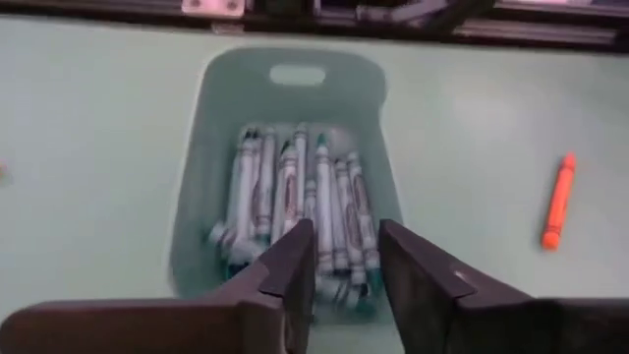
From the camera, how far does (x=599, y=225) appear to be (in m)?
0.240

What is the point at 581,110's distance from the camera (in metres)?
0.317

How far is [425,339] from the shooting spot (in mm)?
70

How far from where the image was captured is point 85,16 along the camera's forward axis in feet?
0.967

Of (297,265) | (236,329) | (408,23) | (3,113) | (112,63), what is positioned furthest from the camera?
(408,23)

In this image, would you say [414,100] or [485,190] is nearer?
[485,190]

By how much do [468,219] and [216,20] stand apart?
28.2 cm

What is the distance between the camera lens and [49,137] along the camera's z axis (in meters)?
0.226

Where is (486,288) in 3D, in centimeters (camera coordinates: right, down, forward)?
(3.3, 2.1, 6.1)

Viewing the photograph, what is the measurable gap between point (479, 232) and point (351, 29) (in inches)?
8.82

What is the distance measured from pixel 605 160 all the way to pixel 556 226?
120 millimetres

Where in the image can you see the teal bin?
(212,147)

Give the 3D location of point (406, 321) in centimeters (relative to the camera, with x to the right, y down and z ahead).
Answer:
(2.3, 3.6, 8.1)

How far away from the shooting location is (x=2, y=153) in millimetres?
213

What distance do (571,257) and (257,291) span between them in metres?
0.252

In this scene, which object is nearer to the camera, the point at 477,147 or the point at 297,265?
the point at 297,265

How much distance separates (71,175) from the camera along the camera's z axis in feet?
0.694

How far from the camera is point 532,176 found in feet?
0.852
